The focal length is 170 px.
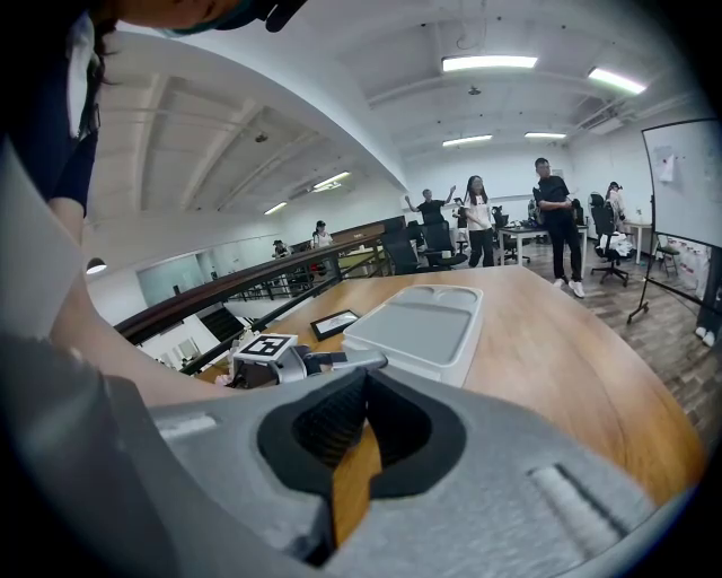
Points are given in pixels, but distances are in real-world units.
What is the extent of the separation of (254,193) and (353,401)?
6.66 m

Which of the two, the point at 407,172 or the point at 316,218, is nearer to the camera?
the point at 407,172

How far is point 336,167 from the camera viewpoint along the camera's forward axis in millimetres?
4560

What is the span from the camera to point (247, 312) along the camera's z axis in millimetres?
3971

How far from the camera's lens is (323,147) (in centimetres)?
343.1

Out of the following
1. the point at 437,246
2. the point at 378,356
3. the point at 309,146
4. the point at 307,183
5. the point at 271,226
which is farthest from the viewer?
the point at 271,226

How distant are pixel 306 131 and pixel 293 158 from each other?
1042mm

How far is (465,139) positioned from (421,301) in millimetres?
5278

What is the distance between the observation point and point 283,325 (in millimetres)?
600

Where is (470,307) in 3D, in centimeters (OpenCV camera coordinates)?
(19.9, 4.6, 28.6)

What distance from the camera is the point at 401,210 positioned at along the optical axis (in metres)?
5.02

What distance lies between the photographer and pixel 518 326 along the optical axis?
30.1cm

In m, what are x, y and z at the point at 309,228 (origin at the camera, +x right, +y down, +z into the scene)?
(-2.001, -1.995, 5.907)

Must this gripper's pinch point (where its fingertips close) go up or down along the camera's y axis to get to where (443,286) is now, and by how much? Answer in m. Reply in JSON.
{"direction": "up", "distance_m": 0.045}

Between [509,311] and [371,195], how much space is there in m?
5.57

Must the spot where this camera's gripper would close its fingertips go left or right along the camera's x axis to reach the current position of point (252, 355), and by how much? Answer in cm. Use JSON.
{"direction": "left", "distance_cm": 12.5}

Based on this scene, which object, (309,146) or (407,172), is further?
(407,172)

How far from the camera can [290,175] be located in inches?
171.45

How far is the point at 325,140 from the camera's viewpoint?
10.446ft

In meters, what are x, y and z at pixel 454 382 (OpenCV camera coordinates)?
(0.118, 0.130, 0.191)

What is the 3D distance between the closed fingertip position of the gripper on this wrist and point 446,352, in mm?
153

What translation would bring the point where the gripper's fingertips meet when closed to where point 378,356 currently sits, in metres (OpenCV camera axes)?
(0.025, 0.042, 0.105)

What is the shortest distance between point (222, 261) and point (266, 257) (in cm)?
159.5

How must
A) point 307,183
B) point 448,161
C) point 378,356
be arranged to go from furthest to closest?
point 307,183
point 448,161
point 378,356

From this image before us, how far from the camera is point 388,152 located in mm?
3187

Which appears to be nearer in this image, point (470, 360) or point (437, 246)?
point (470, 360)

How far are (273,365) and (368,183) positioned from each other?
589.8 cm
